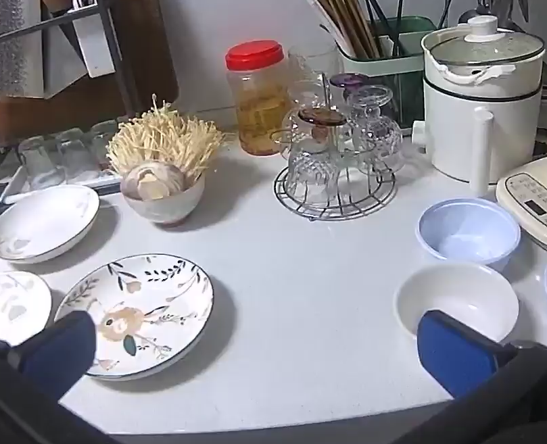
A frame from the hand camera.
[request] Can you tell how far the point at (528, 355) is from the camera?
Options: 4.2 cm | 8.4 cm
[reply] 8.4 cm
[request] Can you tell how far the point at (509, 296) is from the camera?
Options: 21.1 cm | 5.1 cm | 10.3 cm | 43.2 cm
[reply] 43.2 cm
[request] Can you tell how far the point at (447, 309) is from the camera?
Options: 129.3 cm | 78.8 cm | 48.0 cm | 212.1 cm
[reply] 48.0 cm
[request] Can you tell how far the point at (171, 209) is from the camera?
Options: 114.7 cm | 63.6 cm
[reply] 63.6 cm
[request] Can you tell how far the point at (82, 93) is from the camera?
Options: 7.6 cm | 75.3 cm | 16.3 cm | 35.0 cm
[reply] 75.3 cm
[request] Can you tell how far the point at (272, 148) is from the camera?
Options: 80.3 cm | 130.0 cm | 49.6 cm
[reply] 80.3 cm
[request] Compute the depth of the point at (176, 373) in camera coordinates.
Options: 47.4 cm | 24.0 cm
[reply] 47.4 cm
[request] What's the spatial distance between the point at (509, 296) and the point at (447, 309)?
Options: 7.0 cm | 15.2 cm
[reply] 7.0 cm
